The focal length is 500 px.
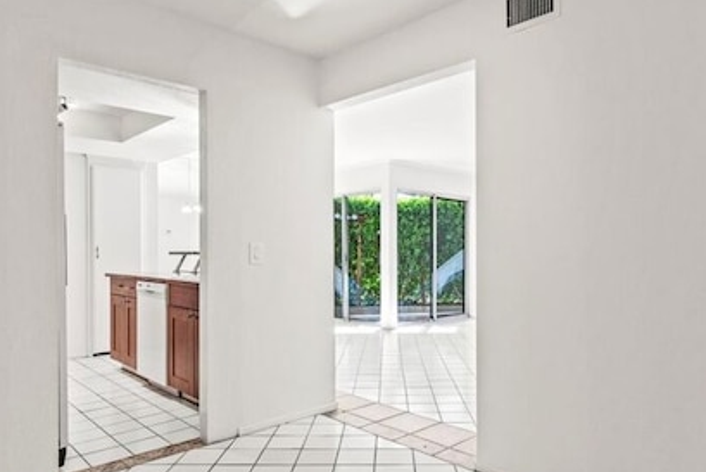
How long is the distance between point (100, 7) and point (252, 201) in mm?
1251

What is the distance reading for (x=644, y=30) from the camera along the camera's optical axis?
1.96 metres

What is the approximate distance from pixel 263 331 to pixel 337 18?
193 centimetres

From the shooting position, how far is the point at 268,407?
3.25 m

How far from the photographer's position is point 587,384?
2104 millimetres

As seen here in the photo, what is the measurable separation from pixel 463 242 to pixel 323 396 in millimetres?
5789

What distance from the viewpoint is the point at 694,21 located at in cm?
182

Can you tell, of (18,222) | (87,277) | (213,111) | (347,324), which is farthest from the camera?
(347,324)

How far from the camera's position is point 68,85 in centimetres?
374

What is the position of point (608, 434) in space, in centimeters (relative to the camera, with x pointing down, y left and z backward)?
(84, -109, -202)

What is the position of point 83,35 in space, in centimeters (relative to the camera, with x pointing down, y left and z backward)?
(-98, 131, -263)

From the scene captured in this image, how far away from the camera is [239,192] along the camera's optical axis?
3.16 metres

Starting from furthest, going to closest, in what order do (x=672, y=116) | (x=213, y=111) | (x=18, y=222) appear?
(x=213, y=111) → (x=18, y=222) → (x=672, y=116)

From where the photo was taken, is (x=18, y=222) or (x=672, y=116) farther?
(x=18, y=222)

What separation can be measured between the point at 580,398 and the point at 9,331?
2579 mm

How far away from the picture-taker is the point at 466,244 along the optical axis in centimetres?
880

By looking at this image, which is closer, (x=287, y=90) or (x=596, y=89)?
(x=596, y=89)

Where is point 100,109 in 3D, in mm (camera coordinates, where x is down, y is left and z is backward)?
(-1258, 2509, -5334)

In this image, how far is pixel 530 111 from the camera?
234 cm

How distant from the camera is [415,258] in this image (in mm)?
8075

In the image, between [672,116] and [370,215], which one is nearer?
[672,116]

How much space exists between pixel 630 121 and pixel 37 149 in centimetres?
265

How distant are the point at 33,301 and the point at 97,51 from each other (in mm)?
1266
